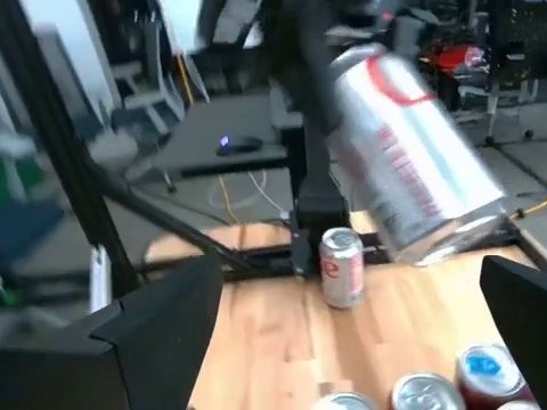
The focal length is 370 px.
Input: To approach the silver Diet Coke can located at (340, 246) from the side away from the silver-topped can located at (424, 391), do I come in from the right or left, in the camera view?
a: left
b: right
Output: a
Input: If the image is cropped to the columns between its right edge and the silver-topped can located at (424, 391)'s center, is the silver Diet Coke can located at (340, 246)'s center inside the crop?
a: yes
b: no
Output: b
